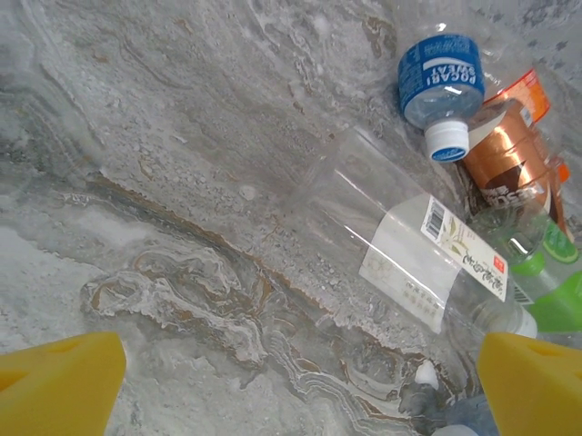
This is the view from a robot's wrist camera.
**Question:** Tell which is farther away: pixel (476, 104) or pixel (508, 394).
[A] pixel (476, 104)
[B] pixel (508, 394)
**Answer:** [A] pixel (476, 104)

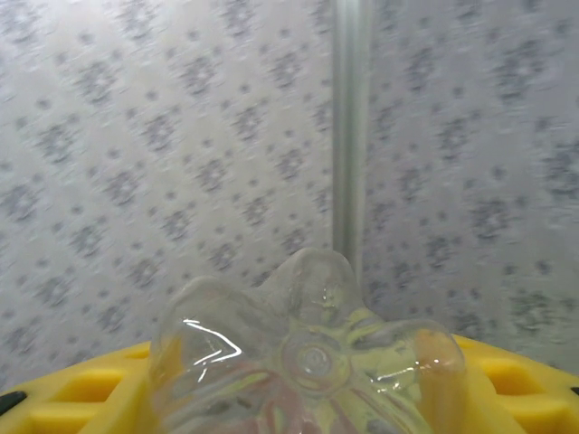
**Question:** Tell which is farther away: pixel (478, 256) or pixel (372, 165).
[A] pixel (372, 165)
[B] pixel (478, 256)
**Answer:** [A] pixel (372, 165)

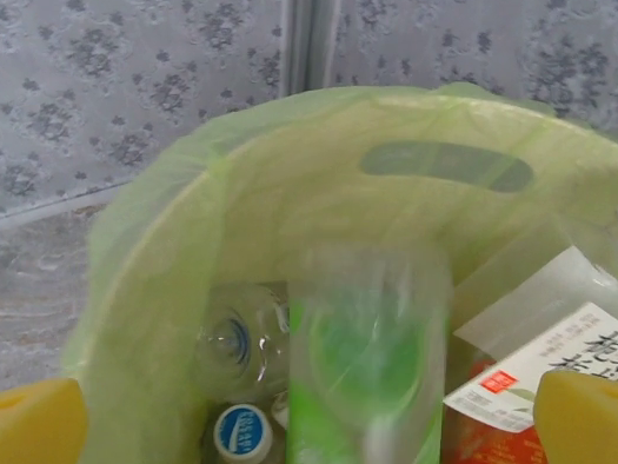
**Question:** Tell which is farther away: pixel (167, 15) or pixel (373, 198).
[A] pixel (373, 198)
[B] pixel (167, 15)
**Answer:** [B] pixel (167, 15)

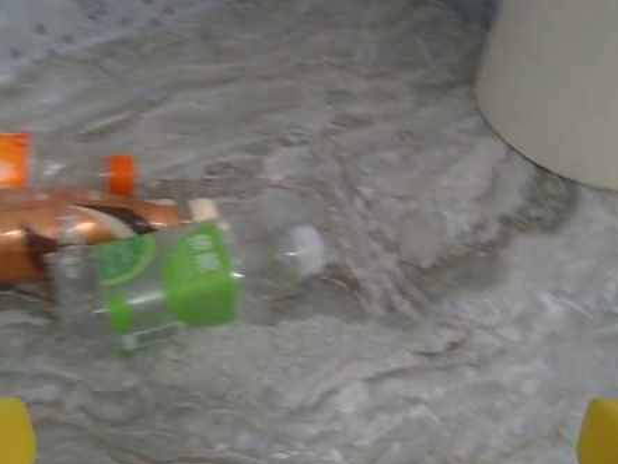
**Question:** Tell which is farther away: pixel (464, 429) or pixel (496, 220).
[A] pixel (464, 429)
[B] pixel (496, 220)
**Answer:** [B] pixel (496, 220)

